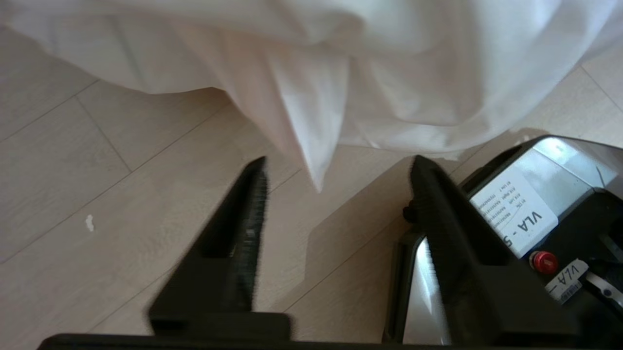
Question: In three-dimensional space, how far apart are the floor near (73, 194) and the spot at (319, 266)?
Answer: 47.8 centimetres

Question: How far from the spot at (355, 258) is the spot at (339, 271)?
Answer: 4.0 centimetres

Question: Is the spot at (84, 127) nearer to the camera than the spot at (604, 282), or the other way round?
Answer: the spot at (604, 282)

Question: distance camera the spot at (148, 248)
Answer: 56.9 centimetres

Question: Range to the floor near (73, 194)?
Answer: 57.8 centimetres

